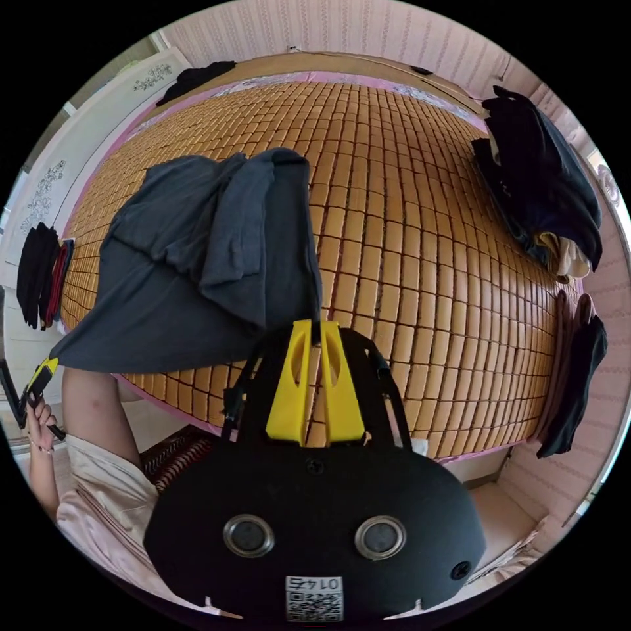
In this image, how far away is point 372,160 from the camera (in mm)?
200

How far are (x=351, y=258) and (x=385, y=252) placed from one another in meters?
0.040

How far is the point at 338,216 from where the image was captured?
189 mm

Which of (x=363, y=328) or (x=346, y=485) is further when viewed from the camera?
(x=363, y=328)

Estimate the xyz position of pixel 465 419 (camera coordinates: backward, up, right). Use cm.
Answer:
(-16.7, -12.4, 18.9)

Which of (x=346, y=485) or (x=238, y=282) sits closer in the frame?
(x=346, y=485)

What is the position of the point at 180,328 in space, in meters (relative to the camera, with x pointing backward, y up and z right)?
(-0.173, -0.009, -0.152)

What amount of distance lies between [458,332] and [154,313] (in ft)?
1.183

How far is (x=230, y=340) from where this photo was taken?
0.175 meters

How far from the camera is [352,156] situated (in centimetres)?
20.3

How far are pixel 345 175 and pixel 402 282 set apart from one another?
161 millimetres

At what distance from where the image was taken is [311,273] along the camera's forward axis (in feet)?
0.569

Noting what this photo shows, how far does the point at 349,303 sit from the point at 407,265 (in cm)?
8.0

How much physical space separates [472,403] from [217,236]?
13.92 inches

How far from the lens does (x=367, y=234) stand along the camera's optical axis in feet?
0.616

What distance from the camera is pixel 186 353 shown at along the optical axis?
0.176 m

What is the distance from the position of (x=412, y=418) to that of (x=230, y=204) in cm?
30.8

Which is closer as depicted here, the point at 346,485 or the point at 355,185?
the point at 346,485

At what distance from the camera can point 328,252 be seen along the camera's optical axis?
0.613ft

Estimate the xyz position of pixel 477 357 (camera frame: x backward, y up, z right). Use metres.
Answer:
(-0.173, -0.046, 0.200)

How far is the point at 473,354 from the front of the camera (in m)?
0.173
